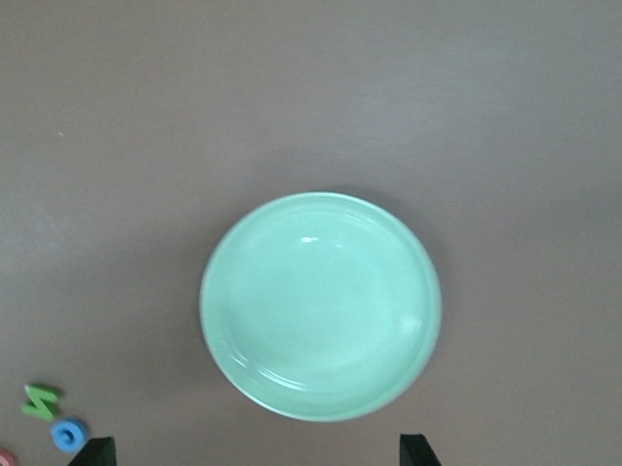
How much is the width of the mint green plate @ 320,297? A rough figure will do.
About 20cm

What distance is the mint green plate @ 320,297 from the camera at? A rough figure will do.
About 42cm

